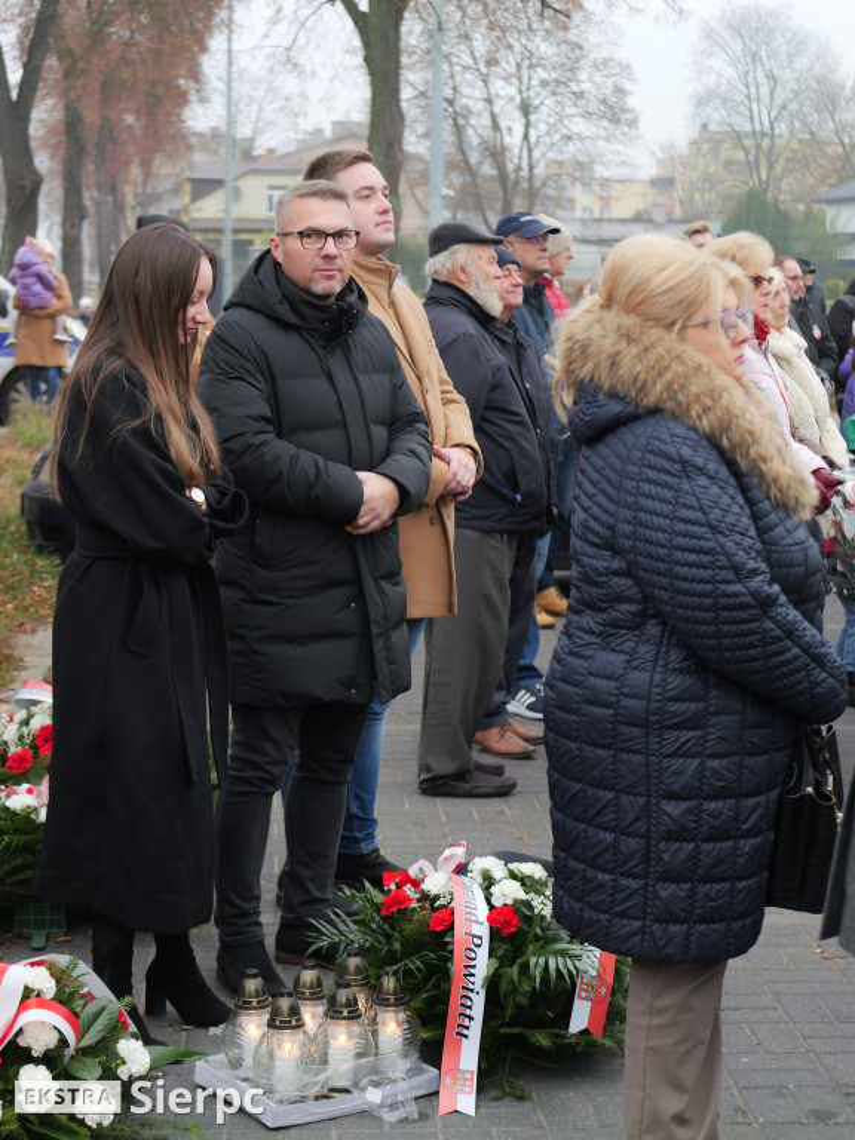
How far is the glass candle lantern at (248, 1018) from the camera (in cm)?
370.7
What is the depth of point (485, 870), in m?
4.180
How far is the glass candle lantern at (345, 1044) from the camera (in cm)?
369.7
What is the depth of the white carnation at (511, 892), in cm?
402.1
